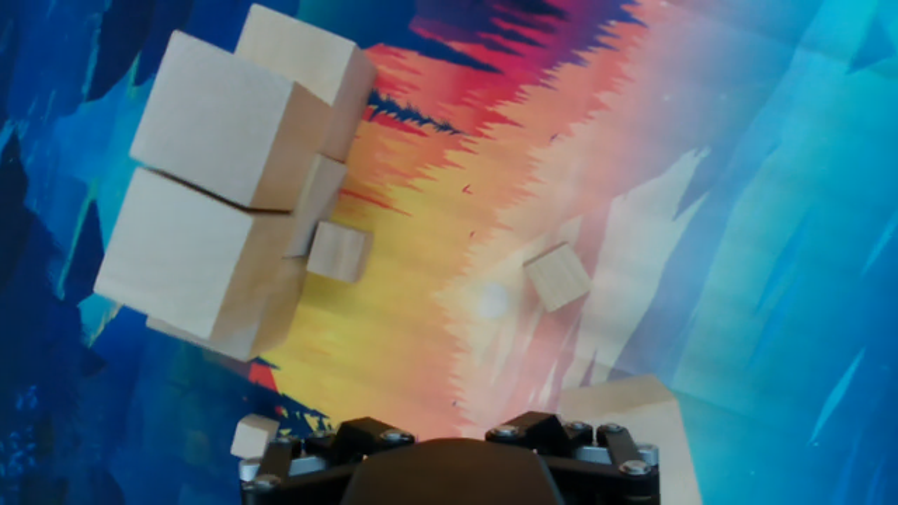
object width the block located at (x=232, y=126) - 0.079 metres
